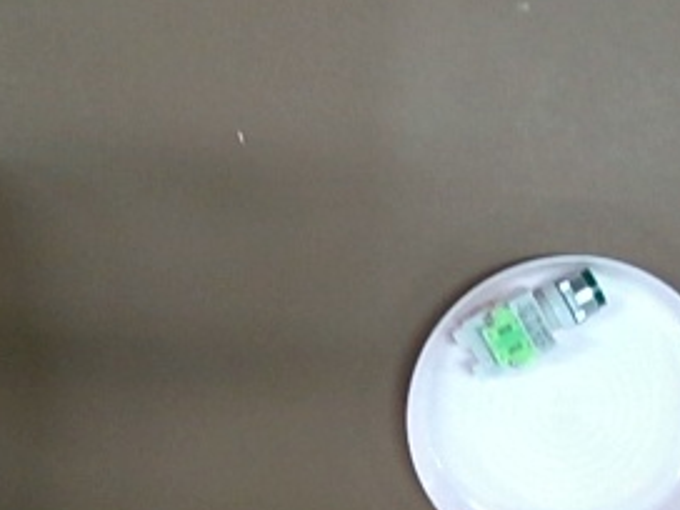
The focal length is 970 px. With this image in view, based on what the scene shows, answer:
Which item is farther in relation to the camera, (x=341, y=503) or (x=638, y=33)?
(x=341, y=503)

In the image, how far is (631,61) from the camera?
0.523m

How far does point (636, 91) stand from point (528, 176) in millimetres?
75

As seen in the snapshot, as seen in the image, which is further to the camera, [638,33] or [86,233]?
[86,233]

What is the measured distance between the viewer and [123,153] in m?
0.552

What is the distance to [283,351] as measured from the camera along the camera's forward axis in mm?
558

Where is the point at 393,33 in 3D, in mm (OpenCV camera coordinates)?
(30, -117, 532)

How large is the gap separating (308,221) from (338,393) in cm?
10.0

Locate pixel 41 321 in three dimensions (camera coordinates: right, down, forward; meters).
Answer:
(-0.165, 0.039, 0.567)

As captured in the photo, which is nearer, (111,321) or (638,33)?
(638,33)

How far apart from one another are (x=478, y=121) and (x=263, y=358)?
0.590 feet

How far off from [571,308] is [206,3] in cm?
25.2

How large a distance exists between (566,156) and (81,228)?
0.270 meters

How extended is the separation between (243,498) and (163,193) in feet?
0.593

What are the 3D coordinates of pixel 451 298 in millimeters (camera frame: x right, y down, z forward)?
(63, 25, 546)

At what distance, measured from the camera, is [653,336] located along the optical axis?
1.759ft

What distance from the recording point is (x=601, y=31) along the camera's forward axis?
52.2 cm

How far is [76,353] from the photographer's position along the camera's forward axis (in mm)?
568

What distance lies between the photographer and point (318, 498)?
56.7 cm

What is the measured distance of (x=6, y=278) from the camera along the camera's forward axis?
566 millimetres

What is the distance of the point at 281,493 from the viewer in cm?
56.8
